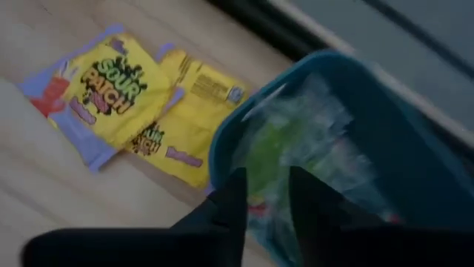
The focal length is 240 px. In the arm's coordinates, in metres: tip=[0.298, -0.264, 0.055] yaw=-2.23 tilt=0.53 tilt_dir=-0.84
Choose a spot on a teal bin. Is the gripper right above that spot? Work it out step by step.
Teal bin: pixel (415, 133)
Spot straight below the gripper: (252, 176)
Error right in the picture ~ 0.087 m
Error up in the picture ~ 0.022 m
Picture right, in the arm's axes = (cos(yaw), sin(yaw)) = (cos(-2.23), sin(-2.23)) = (-0.612, -0.790)
Picture up, in the arm's axes = (-sin(yaw), cos(yaw)) = (0.790, -0.612)
Move = error right * picture right + error up * picture up = 0.087 * (-0.612, -0.790) + 0.022 * (0.790, -0.612) = (-0.036, -0.082) m
New position = tip + move = (0.298, -0.264) + (-0.036, -0.082) = (0.262, -0.346) m
Distance to move = sqrt((-0.036)**2 + (-0.082)**2) = 0.090 m
Lined up (within 0.02 m)? 0.090 >= 0.02, so no
